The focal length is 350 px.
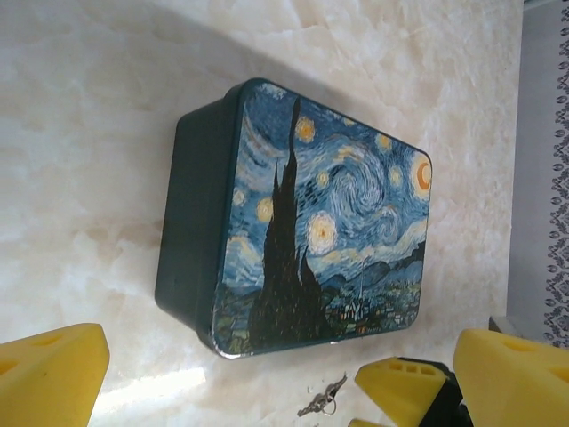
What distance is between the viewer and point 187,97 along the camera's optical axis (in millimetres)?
216

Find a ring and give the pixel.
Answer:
(323, 398)

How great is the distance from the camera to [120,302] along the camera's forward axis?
195 millimetres

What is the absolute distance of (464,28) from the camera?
453mm

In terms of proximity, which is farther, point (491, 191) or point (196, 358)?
point (491, 191)

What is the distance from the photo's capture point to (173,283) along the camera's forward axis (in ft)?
0.609

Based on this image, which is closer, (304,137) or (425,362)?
(304,137)

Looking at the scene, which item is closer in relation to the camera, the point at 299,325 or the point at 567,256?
the point at 299,325

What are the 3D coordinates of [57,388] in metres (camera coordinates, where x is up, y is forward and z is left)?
(-0.037, 0.075, 0.048)

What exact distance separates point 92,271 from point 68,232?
0.080ft

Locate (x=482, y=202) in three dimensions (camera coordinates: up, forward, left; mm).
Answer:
(21, 507, -298)

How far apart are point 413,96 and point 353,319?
0.277 meters

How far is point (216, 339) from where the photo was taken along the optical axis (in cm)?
15.0

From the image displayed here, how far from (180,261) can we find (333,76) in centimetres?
20.9

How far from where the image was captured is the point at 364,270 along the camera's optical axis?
0.698 ft

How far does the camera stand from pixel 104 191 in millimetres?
188

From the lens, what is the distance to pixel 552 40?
0.622 metres

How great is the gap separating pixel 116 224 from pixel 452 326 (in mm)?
439
